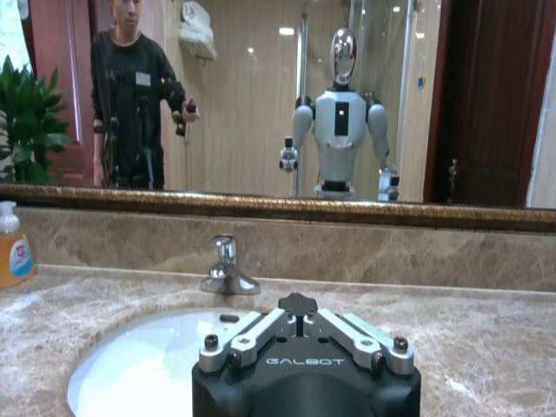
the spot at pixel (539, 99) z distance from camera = 1.182 m
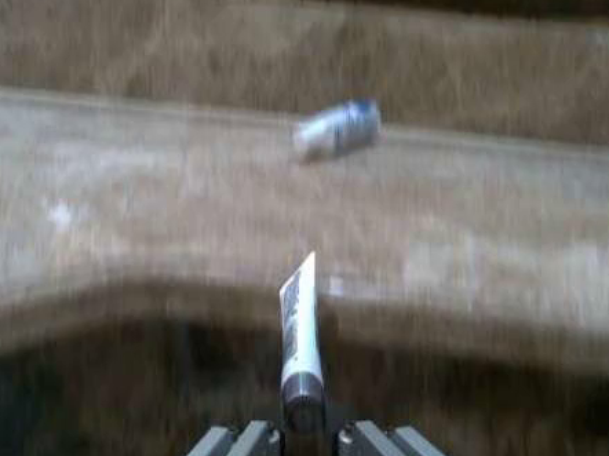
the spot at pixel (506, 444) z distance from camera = 0.405 m
